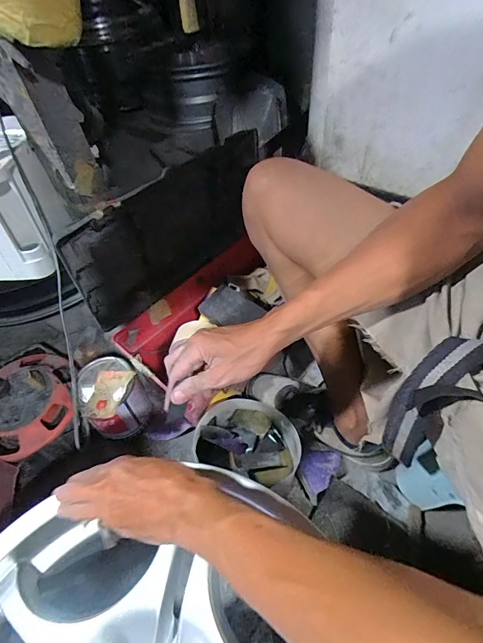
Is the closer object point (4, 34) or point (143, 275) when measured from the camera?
point (4, 34)

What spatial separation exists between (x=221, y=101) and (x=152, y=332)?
80.2cm

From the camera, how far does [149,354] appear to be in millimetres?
668

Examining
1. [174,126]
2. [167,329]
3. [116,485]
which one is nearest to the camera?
[116,485]

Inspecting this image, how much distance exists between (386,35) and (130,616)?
684mm

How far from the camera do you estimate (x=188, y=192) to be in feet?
1.936

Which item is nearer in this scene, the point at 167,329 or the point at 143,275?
the point at 143,275

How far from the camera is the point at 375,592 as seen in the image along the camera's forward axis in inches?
7.47

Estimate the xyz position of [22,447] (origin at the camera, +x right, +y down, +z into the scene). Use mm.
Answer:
(-355, 203, 568)

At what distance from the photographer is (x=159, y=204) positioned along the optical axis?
1.828 ft

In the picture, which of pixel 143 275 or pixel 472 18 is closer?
pixel 472 18

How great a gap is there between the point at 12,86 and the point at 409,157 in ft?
1.647

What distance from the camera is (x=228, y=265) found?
2.437ft

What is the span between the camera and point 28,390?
0.614m

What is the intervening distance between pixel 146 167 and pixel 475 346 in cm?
107.0

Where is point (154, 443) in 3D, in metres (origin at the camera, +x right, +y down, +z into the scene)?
(-0.158, 0.217, 0.637)

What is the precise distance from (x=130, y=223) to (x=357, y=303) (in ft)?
1.173

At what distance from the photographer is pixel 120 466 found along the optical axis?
0.345 m

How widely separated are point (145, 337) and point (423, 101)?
0.546 metres

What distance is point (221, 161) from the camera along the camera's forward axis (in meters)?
0.606

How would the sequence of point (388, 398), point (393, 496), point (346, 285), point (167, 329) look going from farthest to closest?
point (167, 329) > point (393, 496) > point (388, 398) > point (346, 285)

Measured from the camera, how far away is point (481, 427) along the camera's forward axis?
29.7cm

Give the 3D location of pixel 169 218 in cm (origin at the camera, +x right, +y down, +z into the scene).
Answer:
(-12.2, -17.6, 59.3)
